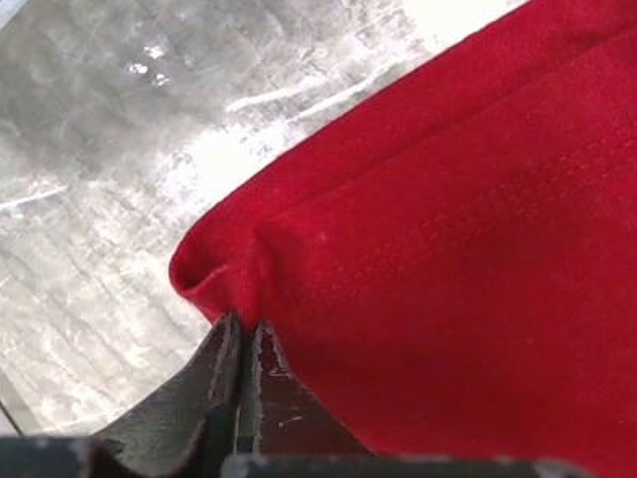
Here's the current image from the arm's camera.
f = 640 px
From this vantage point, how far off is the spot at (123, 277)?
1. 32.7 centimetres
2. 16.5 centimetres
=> 2
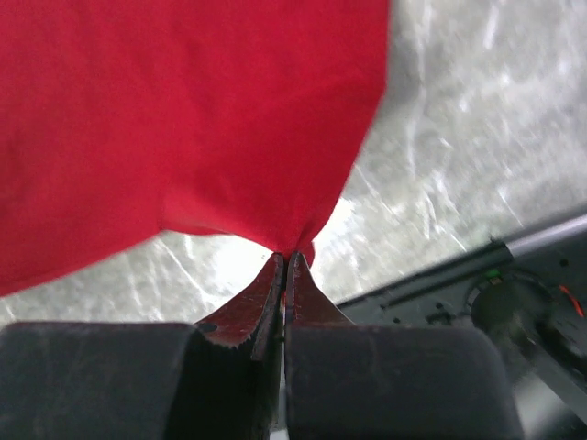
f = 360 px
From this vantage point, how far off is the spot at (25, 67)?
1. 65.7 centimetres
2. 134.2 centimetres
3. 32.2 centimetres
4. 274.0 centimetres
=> 3
